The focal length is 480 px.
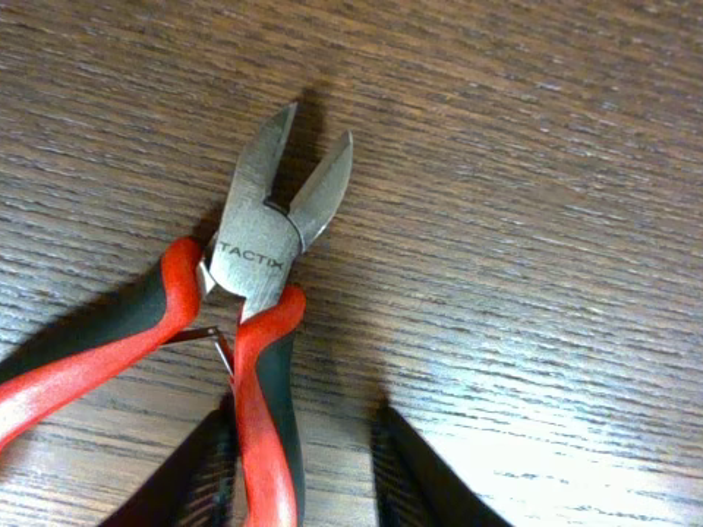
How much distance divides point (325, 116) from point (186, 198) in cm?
2.6

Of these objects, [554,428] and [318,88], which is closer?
[318,88]

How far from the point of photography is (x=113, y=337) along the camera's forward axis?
0.073m

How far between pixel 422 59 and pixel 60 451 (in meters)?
0.101

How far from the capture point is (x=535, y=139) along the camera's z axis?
79 mm

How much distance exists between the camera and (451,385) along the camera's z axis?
9.4cm

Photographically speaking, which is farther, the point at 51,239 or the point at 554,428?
the point at 554,428

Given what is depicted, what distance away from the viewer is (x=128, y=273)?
8.0 cm

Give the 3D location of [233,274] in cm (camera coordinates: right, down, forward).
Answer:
(-1.8, 0.2, 7.2)

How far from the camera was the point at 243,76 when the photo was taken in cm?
7.1

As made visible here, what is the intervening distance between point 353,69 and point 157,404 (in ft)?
0.233

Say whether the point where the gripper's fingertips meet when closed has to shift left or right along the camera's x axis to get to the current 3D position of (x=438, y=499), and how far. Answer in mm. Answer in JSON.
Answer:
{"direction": "right", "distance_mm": 21}

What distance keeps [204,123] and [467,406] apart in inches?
2.82

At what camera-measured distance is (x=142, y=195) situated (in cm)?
7.6

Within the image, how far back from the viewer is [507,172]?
0.264 ft

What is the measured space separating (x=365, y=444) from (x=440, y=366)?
0.023 metres

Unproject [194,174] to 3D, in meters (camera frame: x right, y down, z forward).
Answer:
(-0.026, -0.014, 0.076)

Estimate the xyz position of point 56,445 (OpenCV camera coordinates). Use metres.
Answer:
(-0.060, 0.037, 0.091)

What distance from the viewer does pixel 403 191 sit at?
0.080 m

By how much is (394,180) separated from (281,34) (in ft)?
0.093

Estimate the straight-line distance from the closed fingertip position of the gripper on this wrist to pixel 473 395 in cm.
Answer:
3.4

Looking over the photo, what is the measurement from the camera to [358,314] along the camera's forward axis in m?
0.087

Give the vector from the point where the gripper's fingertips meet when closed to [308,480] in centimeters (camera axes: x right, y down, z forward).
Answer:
(0.1, 1.2, 0.5)
